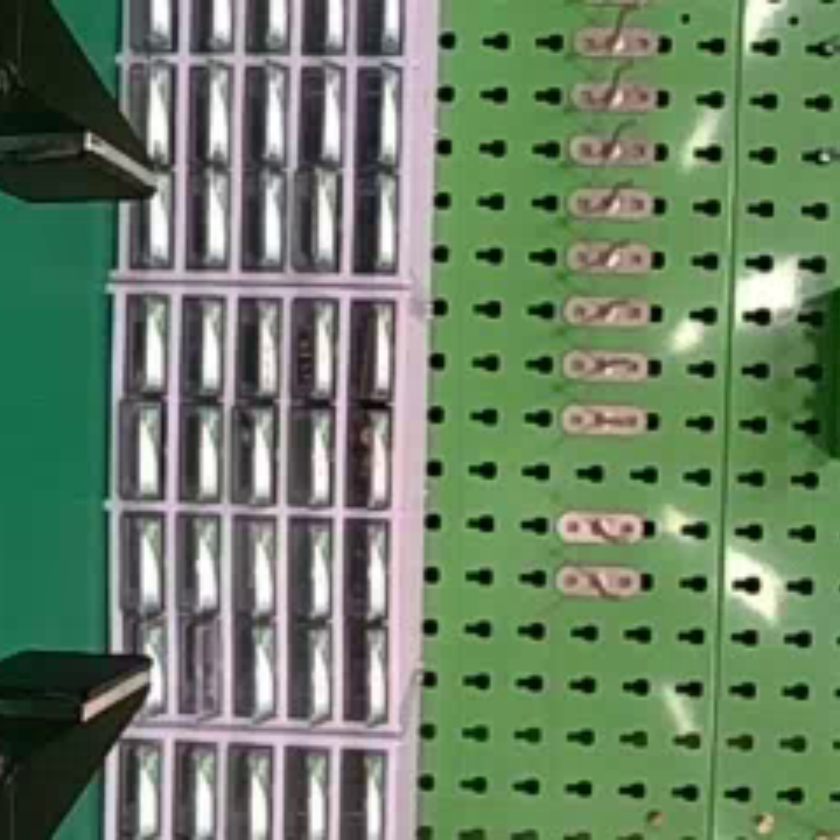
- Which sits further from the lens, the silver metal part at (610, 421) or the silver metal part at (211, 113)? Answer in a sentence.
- The silver metal part at (610, 421), it's more distant.
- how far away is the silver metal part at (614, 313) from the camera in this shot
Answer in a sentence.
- I'd estimate 69.6 centimetres.
